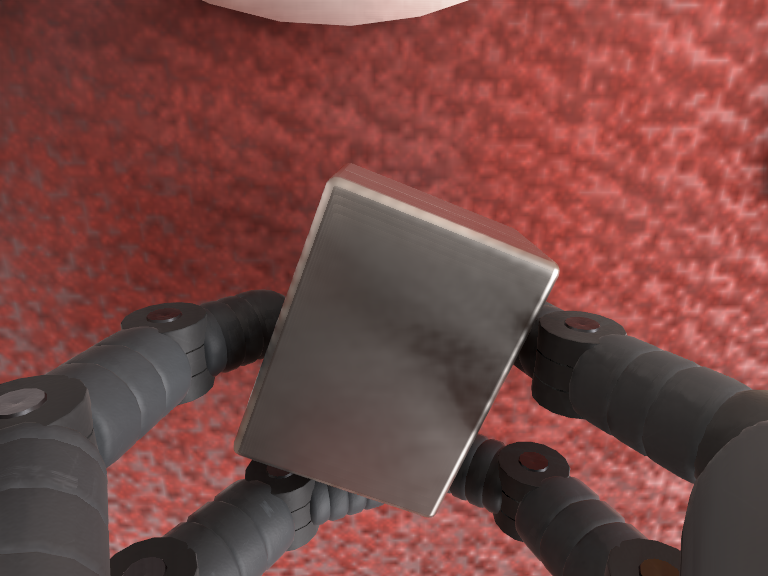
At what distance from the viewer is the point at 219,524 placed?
0.333 ft

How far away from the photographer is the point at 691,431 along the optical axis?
0.078 metres

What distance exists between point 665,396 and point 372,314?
50mm

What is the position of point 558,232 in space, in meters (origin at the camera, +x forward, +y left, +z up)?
(0.158, -0.052, 0.017)

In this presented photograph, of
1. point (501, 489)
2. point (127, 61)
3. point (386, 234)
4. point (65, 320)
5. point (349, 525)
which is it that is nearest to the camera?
point (386, 234)

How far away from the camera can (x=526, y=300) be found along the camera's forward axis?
0.095 meters

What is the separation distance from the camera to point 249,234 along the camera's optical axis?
0.512ft

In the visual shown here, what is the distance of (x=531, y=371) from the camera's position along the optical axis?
0.354ft

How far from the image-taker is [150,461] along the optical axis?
182mm

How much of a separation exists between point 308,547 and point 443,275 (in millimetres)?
147

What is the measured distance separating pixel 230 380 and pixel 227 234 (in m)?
0.049

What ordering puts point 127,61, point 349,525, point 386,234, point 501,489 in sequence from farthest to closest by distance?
point 349,525, point 127,61, point 501,489, point 386,234

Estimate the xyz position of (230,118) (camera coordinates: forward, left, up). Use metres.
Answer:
(0.145, 0.042, 0.047)

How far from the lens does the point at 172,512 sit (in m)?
0.189

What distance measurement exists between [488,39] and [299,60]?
0.051 metres

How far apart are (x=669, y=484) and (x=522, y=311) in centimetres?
13.9

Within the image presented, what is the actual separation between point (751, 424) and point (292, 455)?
7.8cm

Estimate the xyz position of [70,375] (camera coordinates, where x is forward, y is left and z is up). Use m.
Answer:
(0.082, 0.049, -0.014)

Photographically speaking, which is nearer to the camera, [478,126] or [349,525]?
[478,126]

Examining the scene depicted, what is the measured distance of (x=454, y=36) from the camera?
139 mm

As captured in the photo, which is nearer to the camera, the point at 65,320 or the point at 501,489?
the point at 501,489

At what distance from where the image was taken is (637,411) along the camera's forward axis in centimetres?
8.5

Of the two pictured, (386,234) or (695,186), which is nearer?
(386,234)
